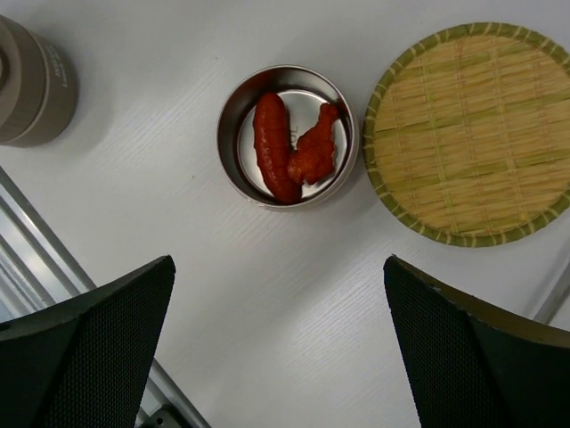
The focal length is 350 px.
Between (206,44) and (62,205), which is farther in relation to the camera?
(62,205)

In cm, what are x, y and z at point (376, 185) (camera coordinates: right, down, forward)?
(7.6, -2.7, 29.1)

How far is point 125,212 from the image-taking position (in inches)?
13.86

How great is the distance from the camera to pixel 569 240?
11.38 inches

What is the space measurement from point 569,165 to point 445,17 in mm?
158

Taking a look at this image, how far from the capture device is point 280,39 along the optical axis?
0.319 meters

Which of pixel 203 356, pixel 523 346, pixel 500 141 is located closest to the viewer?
pixel 523 346

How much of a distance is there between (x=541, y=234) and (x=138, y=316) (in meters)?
0.320

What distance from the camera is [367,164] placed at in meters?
0.290

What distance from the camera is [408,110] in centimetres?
29.3

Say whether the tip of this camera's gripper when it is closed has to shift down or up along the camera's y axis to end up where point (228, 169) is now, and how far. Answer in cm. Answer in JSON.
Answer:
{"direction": "up", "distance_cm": 5.9}

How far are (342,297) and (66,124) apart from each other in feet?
1.068

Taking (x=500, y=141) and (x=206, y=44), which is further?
(x=206, y=44)

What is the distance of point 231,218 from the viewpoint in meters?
0.335

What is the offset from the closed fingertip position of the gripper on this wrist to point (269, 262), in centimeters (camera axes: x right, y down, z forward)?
(-1.1, 2.3, 18.2)

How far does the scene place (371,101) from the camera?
289 mm

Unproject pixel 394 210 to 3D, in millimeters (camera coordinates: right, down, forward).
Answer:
(91, -5, 289)

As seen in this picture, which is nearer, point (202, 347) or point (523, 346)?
point (523, 346)

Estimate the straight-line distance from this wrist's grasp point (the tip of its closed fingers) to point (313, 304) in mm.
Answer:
190

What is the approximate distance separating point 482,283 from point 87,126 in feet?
1.334

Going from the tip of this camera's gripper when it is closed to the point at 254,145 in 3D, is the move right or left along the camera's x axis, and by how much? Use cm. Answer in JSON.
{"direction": "left", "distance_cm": 2.3}

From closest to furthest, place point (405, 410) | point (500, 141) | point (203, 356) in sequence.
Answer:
point (500, 141) → point (405, 410) → point (203, 356)

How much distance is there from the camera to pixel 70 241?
36.3 centimetres

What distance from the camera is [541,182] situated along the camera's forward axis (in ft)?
0.913

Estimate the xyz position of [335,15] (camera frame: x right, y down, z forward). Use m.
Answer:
(0.045, -0.180, 0.310)

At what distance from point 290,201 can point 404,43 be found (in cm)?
17.0

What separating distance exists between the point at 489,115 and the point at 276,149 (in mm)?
179
